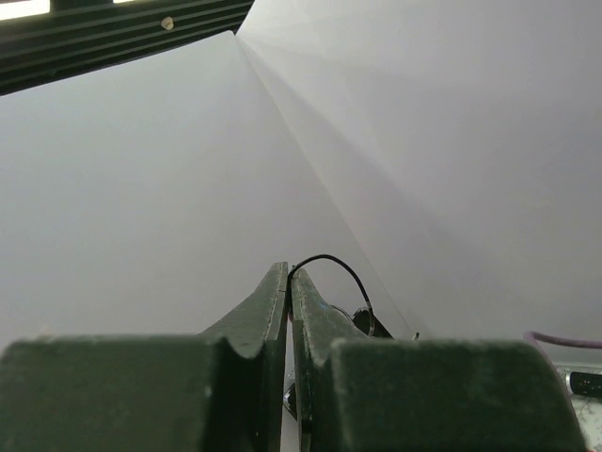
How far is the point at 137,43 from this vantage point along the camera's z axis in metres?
2.86

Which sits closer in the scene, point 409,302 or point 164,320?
point 164,320

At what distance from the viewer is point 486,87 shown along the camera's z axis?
577mm

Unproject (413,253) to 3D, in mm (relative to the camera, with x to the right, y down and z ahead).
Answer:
(291, 59, 894)

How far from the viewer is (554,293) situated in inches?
27.59

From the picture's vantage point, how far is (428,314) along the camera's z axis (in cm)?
97.3

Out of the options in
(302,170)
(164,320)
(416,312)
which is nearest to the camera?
(164,320)

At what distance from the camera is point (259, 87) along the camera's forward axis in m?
0.92

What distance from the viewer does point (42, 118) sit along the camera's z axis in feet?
2.05

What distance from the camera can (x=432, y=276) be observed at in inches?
35.17

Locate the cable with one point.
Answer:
(346,266)

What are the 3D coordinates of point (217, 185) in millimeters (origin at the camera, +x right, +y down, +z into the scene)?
(-163, -93, 794)

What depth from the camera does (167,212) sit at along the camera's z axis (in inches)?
28.33

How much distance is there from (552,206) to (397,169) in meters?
0.29

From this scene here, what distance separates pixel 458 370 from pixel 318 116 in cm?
86.6

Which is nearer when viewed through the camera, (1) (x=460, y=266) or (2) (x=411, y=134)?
(2) (x=411, y=134)

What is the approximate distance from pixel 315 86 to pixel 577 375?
74.7 centimetres

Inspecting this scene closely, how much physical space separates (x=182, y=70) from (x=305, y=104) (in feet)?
0.93
